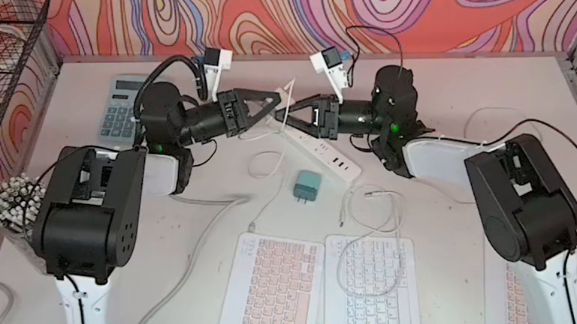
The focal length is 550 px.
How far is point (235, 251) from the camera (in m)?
0.935
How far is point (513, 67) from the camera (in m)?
1.255
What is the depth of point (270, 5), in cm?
117.3
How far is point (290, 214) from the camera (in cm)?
98.8
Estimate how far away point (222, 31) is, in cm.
121.9
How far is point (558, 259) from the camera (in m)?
0.622
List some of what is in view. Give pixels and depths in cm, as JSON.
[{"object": "teal USB charger", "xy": [306, 185], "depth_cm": 99.9}, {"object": "clear cup of pens", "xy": [14, 204], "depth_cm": 78.6}, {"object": "blue calculator", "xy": [123, 91], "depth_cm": 114.4}]
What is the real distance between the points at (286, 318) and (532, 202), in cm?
43.2
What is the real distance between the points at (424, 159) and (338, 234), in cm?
25.0
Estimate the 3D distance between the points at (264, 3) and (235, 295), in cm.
59.6
